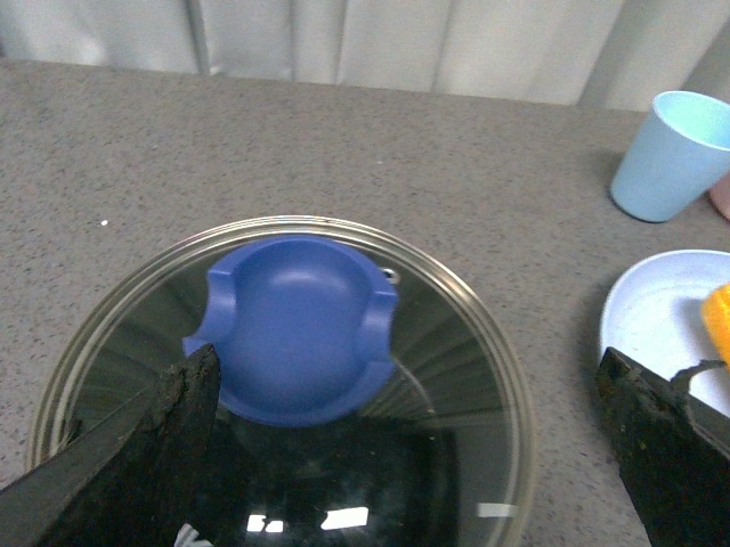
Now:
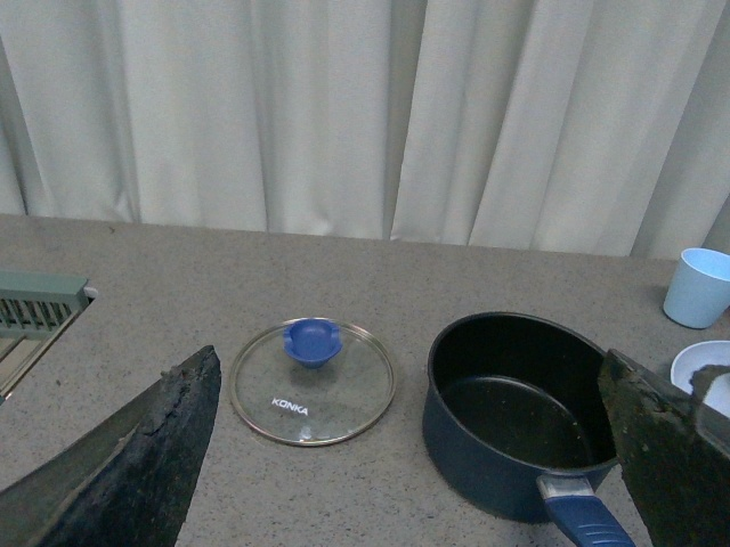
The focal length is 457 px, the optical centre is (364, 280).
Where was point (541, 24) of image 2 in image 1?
out of view
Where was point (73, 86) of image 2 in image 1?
out of view
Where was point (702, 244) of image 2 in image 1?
[683, 86]
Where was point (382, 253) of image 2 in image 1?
[189, 98]
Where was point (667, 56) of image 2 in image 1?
out of view
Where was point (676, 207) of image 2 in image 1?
[658, 23]
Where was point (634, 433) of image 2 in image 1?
on the gripper
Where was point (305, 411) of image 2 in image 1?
out of view
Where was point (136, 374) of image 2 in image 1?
out of view
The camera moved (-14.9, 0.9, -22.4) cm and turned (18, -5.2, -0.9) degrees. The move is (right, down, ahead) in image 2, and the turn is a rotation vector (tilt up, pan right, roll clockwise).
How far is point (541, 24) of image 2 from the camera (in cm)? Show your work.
In image 1: out of view, so can't triangulate
Depth ≈ 53.5 cm
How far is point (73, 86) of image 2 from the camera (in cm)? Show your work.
In image 1: out of view, so can't triangulate
Depth ≈ 61.4 cm
